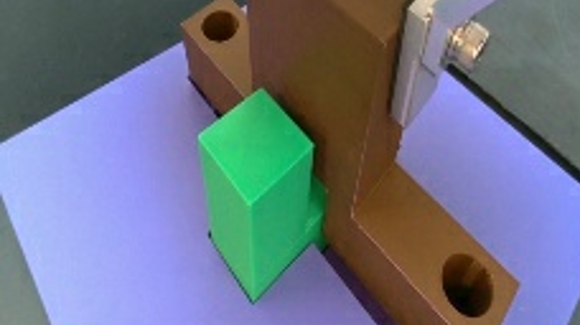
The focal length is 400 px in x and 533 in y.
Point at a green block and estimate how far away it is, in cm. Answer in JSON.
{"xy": [258, 184], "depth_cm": 13.4}
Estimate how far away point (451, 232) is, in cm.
15.9
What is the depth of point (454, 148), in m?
0.225
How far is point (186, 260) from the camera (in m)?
0.173
